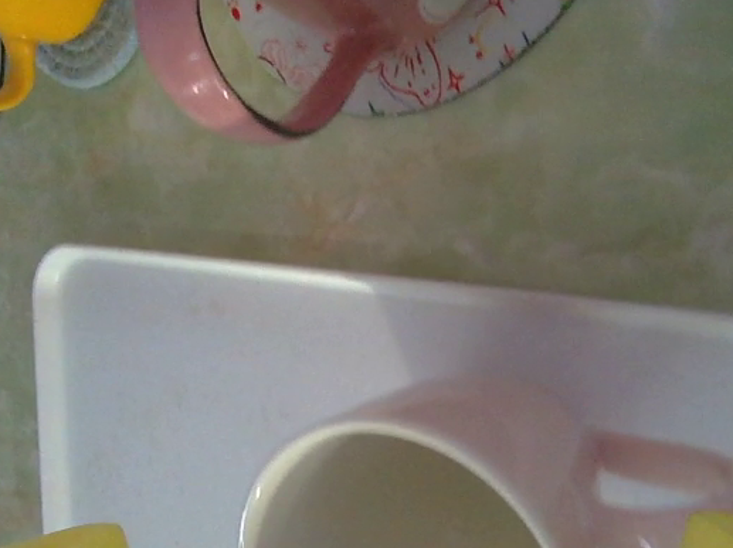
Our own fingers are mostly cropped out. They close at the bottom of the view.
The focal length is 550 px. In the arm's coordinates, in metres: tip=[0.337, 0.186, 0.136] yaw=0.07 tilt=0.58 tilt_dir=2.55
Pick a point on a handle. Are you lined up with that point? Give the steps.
Handle: pixel (696, 467)
Where the gripper would land: (547, 407)
Gap right in the picture ≈ 0.045 m
Gap up in the picture ≈ -0.019 m
Picture right, in the arm's axes = (cos(yaw), sin(yaw)) = (cos(0.07), sin(0.07)) = (0.998, 0.070)
Picture up, in the arm's axes = (-sin(yaw), cos(yaw)) = (-0.070, 0.998)
Move = gap right · picture right + gap up · picture up = 0.045 · (0.998, 0.070) + (-0.019) · (-0.070, 0.998) = (0.046, -0.016) m
Goal = tip + move = (0.337, 0.186) + (0.046, -0.016) = (0.383, 0.170) m
Distance to move = √(0.046² + (-0.016)²) = 0.049 m
Lined up (within 0.02 m)? 0.049 ≥ 0.02, so no
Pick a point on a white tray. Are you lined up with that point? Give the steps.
White tray: pixel (183, 366)
Where the gripper would land: (547, 407)
Gap right in the picture ≈ -0.182 m
Gap up in the picture ≈ 0.004 m
Picture right, in the arm's axes = (cos(yaw), sin(yaw)) = (cos(0.07), sin(0.07)) = (0.998, 0.070)
Picture up, in the arm's axes = (-sin(yaw), cos(yaw)) = (-0.070, 0.998)
Move = gap right · picture right + gap up · picture up = -0.182 · (0.998, 0.070) + 0.004 · (-0.070, 0.998) = (-0.182, -0.009) m
Goal = tip + move = (0.337, 0.186) + (-0.182, -0.009) = (0.155, 0.177) m
Distance to move = √((-0.182)² + (-0.009)²) = 0.182 m
Lined up (within 0.02 m)? 0.182 ≥ 0.02, so no
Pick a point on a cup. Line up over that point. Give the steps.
Cup: pixel (369, 21)
Where the gripper would land: (547, 407)
Gap right in the picture ≈ -0.047 m
Gap up in the picture ≈ 0.125 m
Picture right, in the arm's axes = (cos(yaw), sin(yaw)) = (cos(0.07), sin(0.07)) = (0.998, 0.070)
Picture up, in the arm's axes = (-sin(yaw), cos(yaw)) = (-0.070, 0.998)
Move = gap right · picture right + gap up · picture up = -0.047 · (0.998, 0.070) + 0.125 · (-0.070, 0.998) = (-0.056, 0.121) m
Goal = tip + move = (0.337, 0.186) + (-0.056, 0.121) = (0.281, 0.307) m
Distance to move = √((-0.056)² + 0.121²) = 0.133 m
Lined up before moving (within 0.02 m)? 0.133 ≥ 0.02, so no
